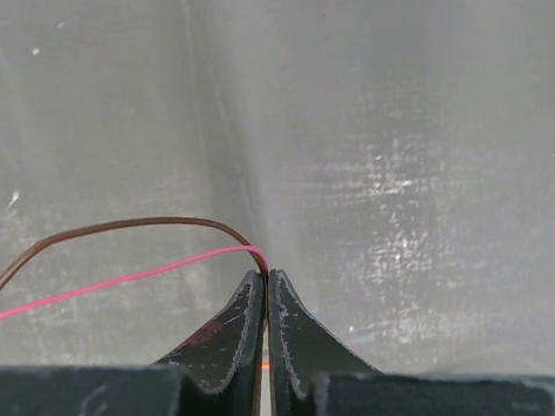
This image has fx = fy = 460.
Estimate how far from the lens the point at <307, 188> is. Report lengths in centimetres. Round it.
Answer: That's 17 centimetres.
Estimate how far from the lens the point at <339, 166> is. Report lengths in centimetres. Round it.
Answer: That's 17 centimetres.
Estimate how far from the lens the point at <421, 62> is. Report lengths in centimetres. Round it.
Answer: That's 17 centimetres.
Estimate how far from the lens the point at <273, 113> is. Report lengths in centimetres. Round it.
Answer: That's 17 centimetres.
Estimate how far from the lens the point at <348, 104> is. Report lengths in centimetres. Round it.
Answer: That's 17 centimetres.
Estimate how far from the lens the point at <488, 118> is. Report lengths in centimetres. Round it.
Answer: That's 17 centimetres.
